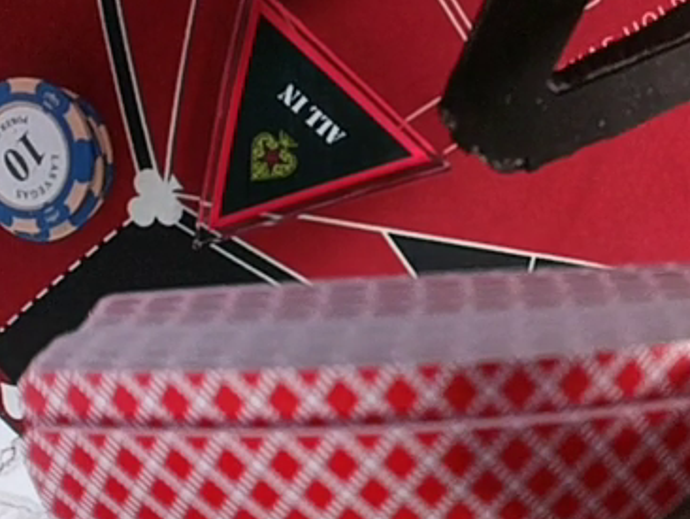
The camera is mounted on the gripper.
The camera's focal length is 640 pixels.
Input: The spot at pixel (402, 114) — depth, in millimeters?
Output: 160 mm.
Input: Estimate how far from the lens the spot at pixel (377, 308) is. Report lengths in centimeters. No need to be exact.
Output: 5 cm.
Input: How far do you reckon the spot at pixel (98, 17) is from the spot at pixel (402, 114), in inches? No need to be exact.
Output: 3 in.
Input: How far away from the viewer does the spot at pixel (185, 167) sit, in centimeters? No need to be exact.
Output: 16 cm.
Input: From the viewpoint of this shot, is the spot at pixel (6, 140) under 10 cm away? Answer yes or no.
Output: No.
